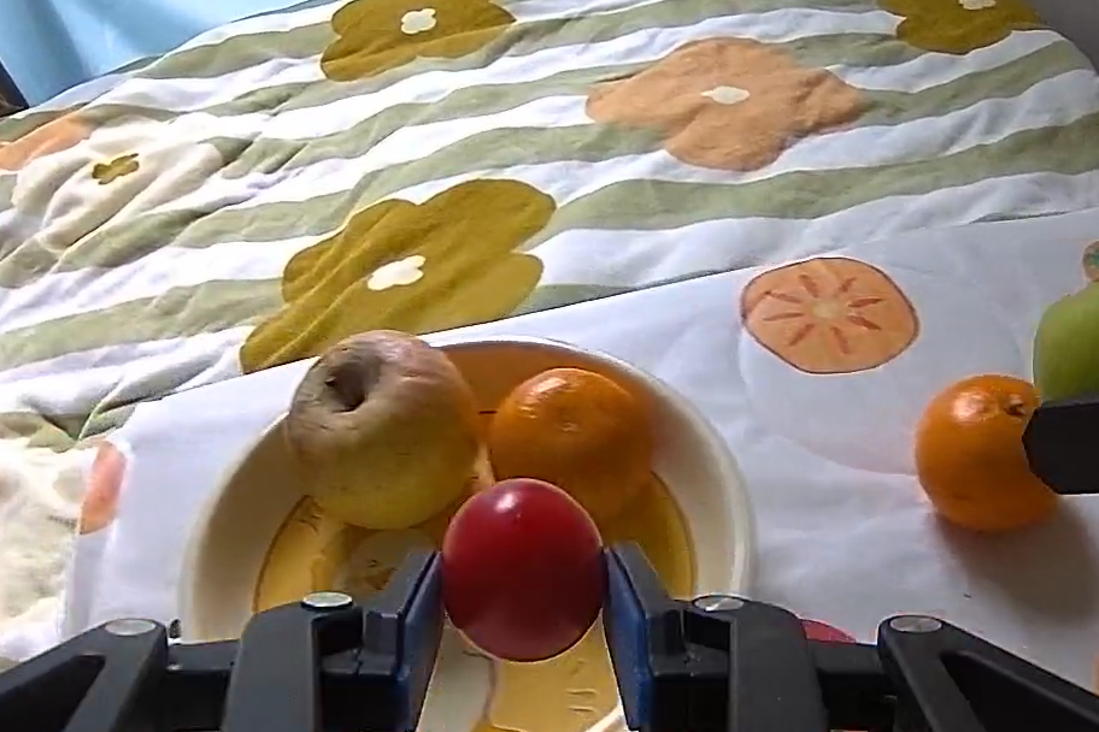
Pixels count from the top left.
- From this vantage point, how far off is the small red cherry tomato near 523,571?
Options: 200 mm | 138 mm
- 138 mm
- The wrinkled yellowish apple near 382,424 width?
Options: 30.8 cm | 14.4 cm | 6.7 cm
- 6.7 cm
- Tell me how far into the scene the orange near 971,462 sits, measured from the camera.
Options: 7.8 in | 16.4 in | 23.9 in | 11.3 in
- 11.3 in
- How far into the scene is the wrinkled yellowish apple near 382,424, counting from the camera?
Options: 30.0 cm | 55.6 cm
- 30.0 cm
